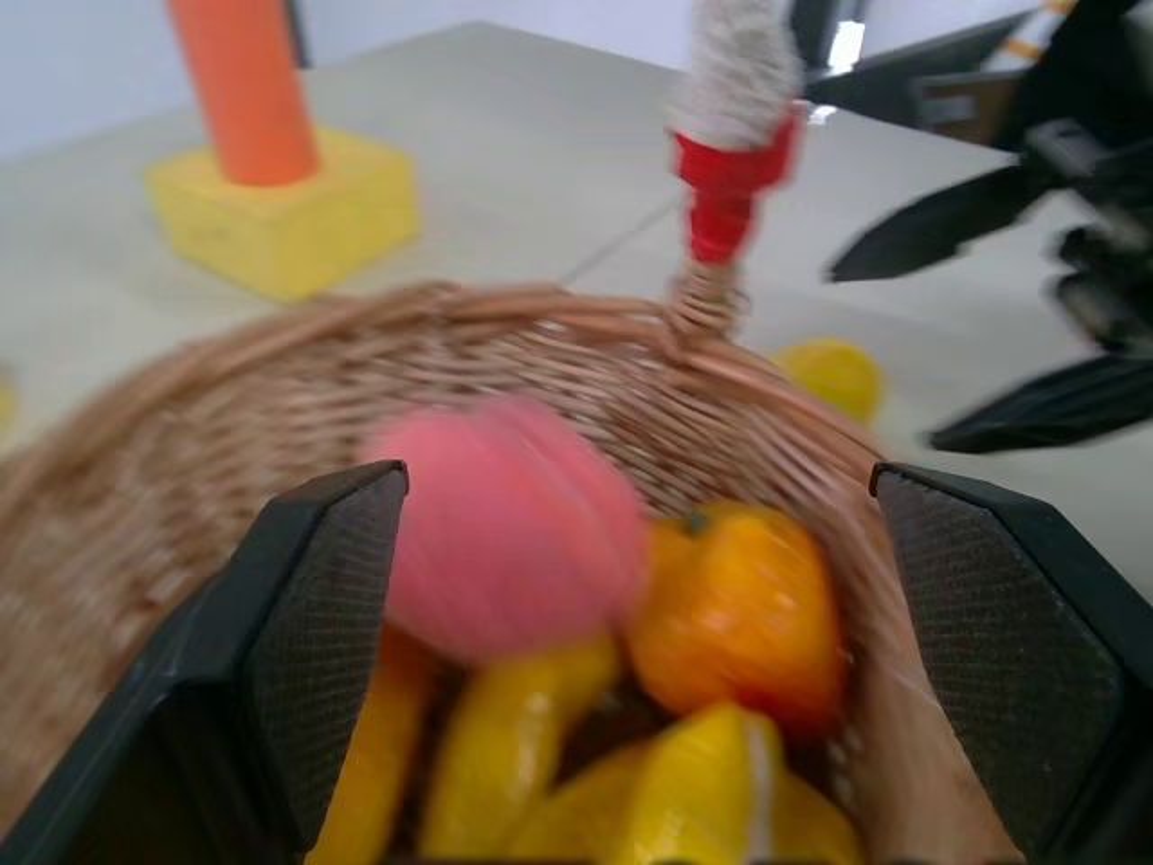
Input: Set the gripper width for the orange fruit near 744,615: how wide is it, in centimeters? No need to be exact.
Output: 5 centimeters, roughly.
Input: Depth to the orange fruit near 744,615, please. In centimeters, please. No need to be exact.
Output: The depth is 16 centimeters.
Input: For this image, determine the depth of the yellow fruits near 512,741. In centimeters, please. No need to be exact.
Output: 16 centimeters from the camera.
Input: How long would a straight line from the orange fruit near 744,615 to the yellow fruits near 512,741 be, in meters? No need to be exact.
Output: 0.06 meters or so.
